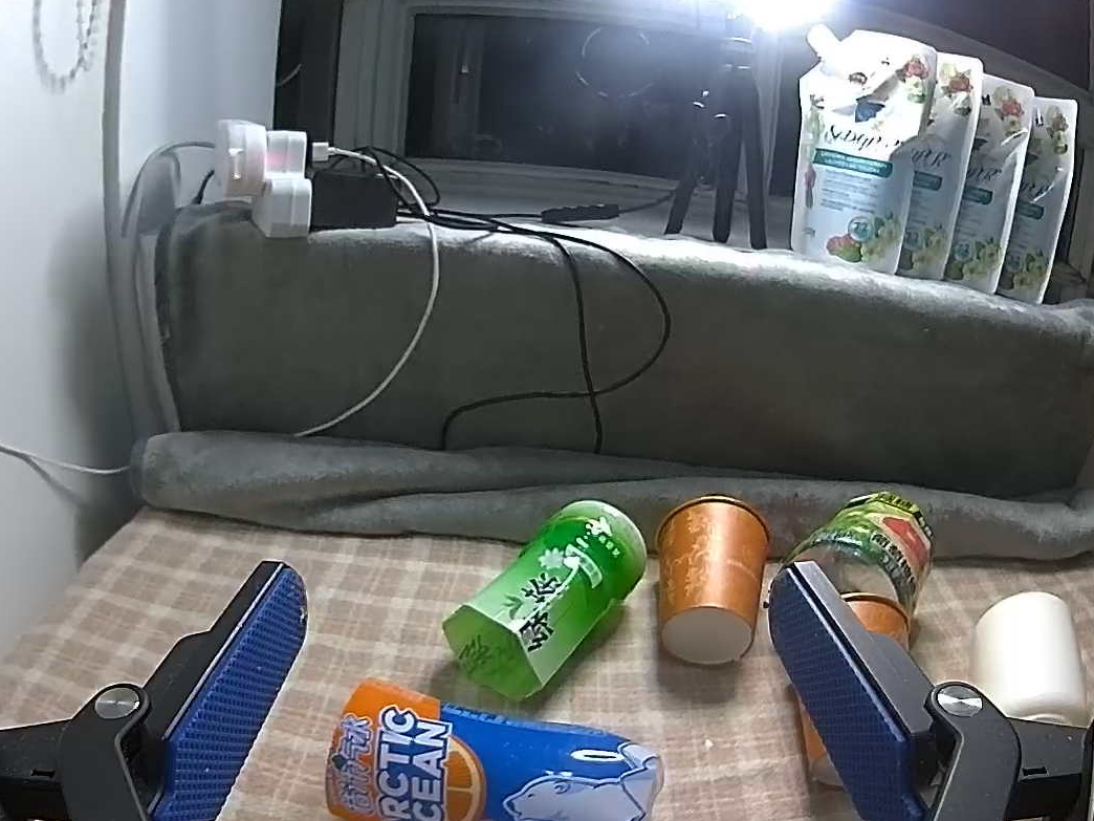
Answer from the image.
Q: A curtain drawn sideways across the camera's view hides the green bottle seen at 576,571 sooner than the white cup seen at 1024,652. Was it drawn from the right or left?
(A) right
(B) left
A: (B)
Q: If the robot pushed the green bottle seen at 576,571 sideways toward the white cup seen at 1024,652, would it push to the left or right, as seen by the camera?
(A) left
(B) right
A: (B)
